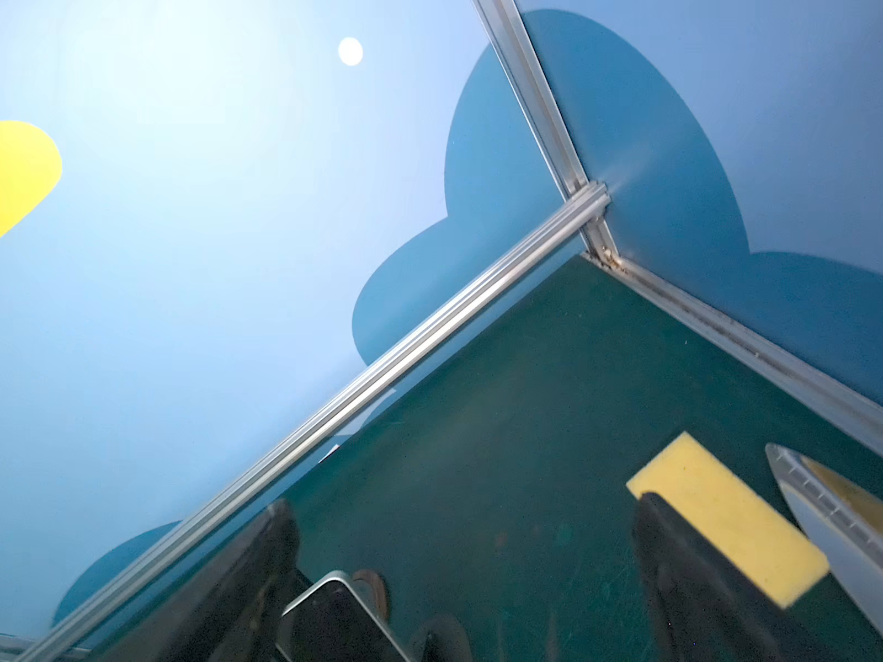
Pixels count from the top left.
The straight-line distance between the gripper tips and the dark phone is 272 millimeters.
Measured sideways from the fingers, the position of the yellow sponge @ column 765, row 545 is 219 millimeters to the right.
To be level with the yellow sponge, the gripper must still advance 99 millimeters.
